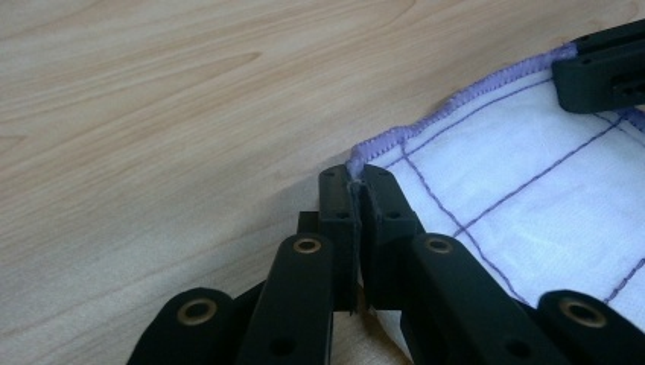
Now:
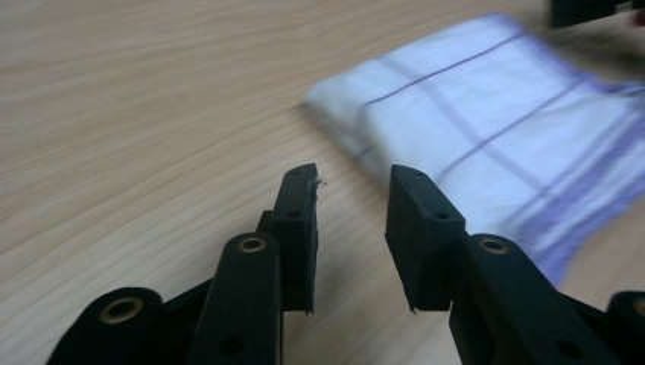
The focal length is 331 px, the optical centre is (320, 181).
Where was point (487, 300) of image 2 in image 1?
on the gripper
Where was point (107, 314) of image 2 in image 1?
on the gripper
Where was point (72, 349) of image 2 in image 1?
on the gripper
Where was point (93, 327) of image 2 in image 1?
on the gripper
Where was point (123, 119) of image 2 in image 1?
out of view
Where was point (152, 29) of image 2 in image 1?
[167, 219]
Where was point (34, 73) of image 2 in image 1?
out of view
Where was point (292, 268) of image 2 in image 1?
on the gripper
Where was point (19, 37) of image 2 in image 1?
out of view
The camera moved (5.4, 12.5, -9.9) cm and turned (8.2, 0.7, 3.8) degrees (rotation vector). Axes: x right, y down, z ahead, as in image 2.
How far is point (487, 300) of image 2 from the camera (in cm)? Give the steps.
In image 1: it moves with the camera, so can't triangulate
Estimated depth ~ 5.7 cm
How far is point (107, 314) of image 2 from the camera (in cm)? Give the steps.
In image 1: it moves with the camera, so can't triangulate
Estimated depth ~ 5.7 cm
